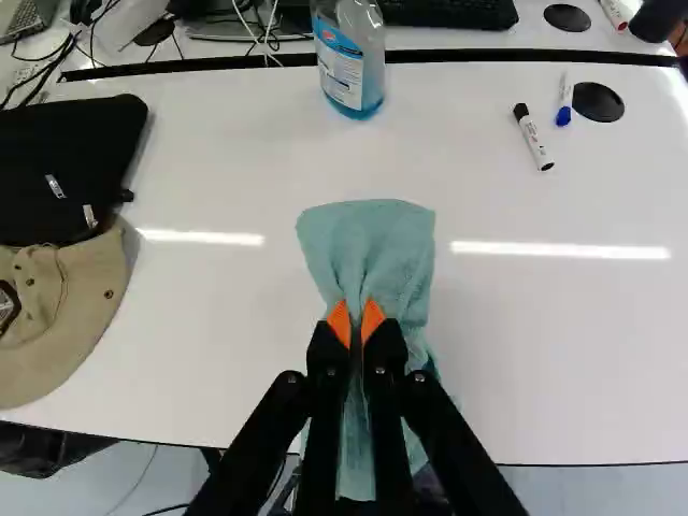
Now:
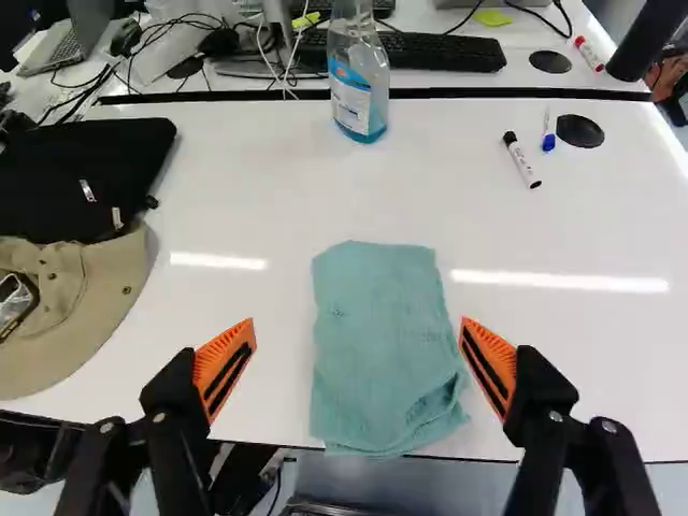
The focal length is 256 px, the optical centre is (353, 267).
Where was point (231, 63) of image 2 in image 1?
[205, 25]
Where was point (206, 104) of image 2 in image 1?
[181, 76]
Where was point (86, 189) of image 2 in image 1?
[53, 185]
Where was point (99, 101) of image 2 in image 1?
[64, 77]
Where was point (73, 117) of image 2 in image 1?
[37, 98]
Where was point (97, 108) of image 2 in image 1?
[62, 85]
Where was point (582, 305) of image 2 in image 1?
[589, 302]
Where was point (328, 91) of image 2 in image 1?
[314, 56]
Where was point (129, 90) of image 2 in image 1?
[93, 64]
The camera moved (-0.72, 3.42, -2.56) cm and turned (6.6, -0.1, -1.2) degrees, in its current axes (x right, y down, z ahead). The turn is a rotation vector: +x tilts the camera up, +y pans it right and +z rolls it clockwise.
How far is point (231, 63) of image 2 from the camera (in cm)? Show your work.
Same point in image 1: (205, 25)
Lens distortion: too large to triangulate
Estimated depth ≈ 56.7 cm
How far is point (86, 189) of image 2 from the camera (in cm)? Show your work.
Same point in image 1: (53, 185)
Lens distortion: too large to triangulate
Estimated depth ≈ 37.9 cm
